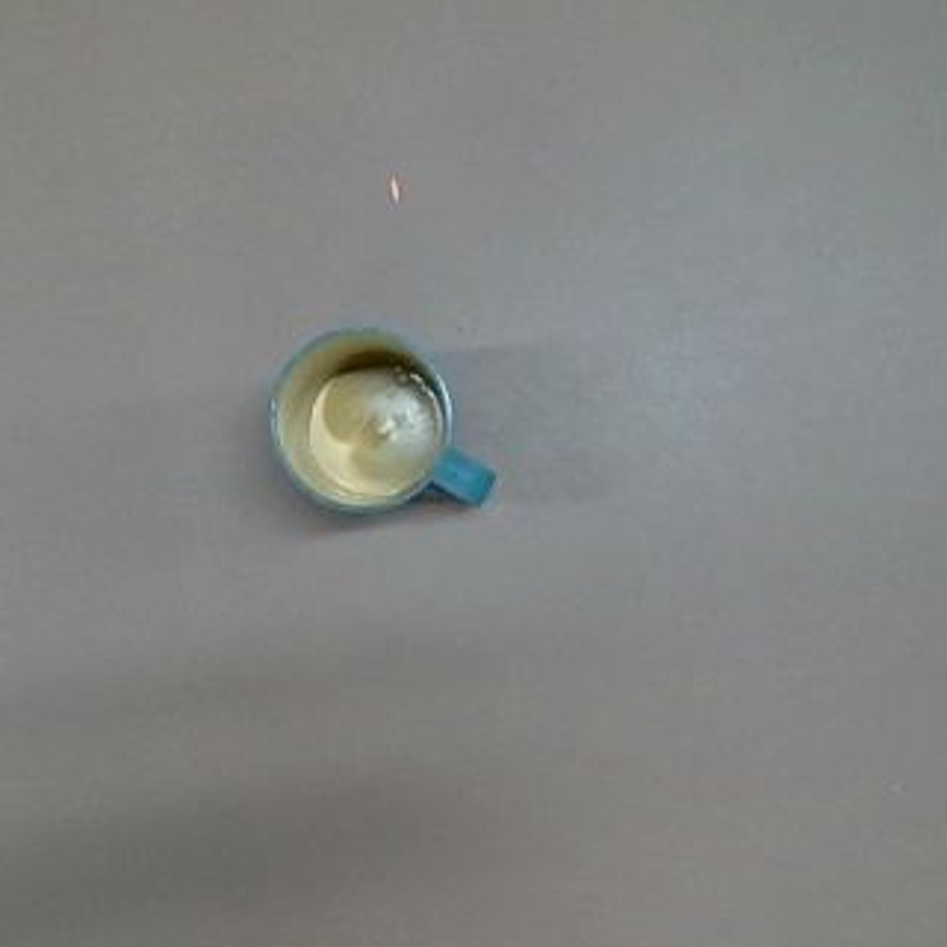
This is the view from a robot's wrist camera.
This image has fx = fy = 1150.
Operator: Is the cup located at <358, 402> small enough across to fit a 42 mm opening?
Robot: no
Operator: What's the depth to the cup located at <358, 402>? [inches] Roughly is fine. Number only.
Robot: 24
